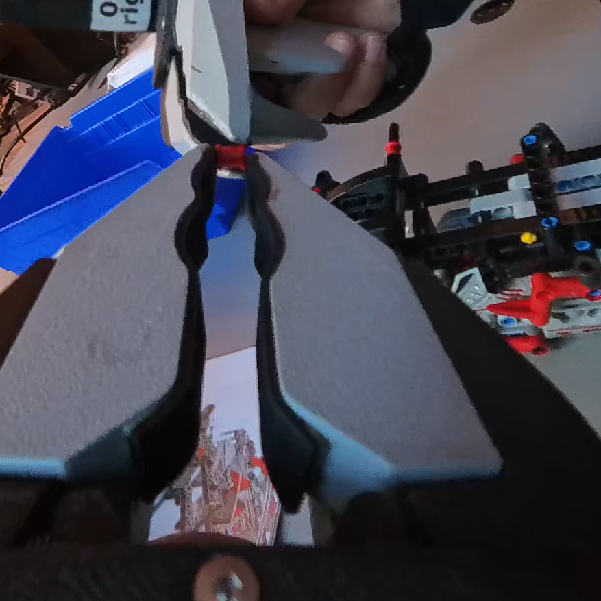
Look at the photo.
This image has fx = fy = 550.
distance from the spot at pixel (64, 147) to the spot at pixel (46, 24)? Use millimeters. 471mm
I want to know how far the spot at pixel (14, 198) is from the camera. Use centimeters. 58.2cm
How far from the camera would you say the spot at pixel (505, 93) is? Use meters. 0.385m
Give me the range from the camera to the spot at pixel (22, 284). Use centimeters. 8.6cm
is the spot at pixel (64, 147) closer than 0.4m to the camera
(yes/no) no
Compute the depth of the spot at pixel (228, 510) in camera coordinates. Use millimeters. 308mm
